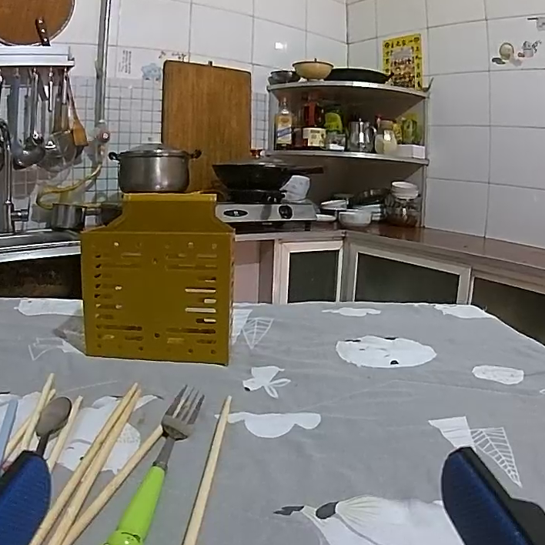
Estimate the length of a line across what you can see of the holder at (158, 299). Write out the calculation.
Real size ≈ 15.3 cm
Edge pixels: (81, 275), (232, 279)
Size in pixels = √((232 − 81)² + (279 − 275)²) = 151 px
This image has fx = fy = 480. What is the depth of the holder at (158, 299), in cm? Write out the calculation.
Distance = focal length × real size ÷ size in pixels = 480 × 15.3 ÷ 151 = 48.6 cm
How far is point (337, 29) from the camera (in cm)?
221.5
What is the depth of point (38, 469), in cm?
9.8
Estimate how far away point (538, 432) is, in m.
0.324
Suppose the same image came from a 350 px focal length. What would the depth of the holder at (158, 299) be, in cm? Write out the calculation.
Distance = focal length × real size ÷ size in pixels = 350 × 15.3 ÷ 151 = 35.5 cm
